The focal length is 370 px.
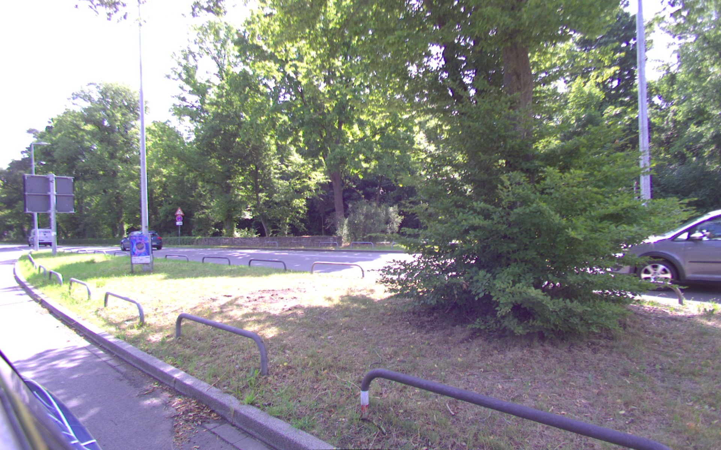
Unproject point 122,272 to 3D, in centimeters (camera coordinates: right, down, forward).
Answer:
(-729, 149, 1174)

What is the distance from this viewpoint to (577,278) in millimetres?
3874

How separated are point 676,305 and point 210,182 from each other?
118 feet

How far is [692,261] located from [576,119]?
17.2ft

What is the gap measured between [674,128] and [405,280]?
120 ft

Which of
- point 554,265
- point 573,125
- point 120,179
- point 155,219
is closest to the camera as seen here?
point 554,265

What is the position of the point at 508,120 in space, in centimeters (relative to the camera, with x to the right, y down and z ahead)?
(172, -113, 420)

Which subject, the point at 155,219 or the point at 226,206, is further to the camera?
the point at 155,219

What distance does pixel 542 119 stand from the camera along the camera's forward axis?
4.07 meters

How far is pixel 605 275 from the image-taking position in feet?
12.0

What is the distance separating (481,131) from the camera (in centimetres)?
462

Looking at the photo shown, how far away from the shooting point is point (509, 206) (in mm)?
4716

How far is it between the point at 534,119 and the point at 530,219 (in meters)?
1.49

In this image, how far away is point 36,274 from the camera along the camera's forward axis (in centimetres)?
1273

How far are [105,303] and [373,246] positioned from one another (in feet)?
62.5

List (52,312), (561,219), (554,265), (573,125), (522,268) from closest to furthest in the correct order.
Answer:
(561,219) → (554,265) → (573,125) → (522,268) → (52,312)

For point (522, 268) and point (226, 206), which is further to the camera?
point (226, 206)

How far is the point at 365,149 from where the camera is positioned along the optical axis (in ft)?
80.4

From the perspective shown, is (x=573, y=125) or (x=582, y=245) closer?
(x=582, y=245)

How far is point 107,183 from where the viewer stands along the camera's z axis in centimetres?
4755

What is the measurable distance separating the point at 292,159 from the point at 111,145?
33376 millimetres

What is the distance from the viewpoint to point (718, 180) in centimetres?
2352

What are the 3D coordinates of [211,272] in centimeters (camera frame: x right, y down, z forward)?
(-439, 143, 1144)
